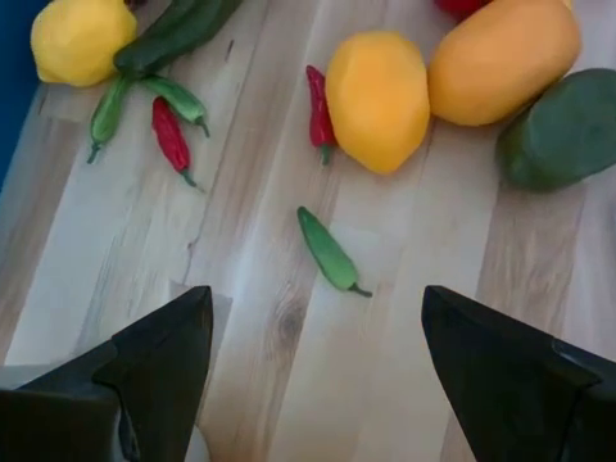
(1) Give me the depth of the surface at 392,198. In centimetres, please. Roughly is fine.
Solution: 25
(2) camera to the orange fruit @ 502,58 distance pls
In centimetres, please. Roughly is fine.
Solution: 21
(3) Now find how far the yellow mango @ 376,99 is from the green avocado @ 571,128. In centimetres, please. Roughly is fine.
Solution: 9
(4) If you measured straight from the surface at 359,298 to the green chili @ 329,250 with a ruler, what would you get? In centimetres, please. Roughly is fine.
Solution: 3
(5) Work out how far the green chili @ 329,250 is from the camera's viewpoint. In centimetres, please. Roughly is fine.
Solution: 23
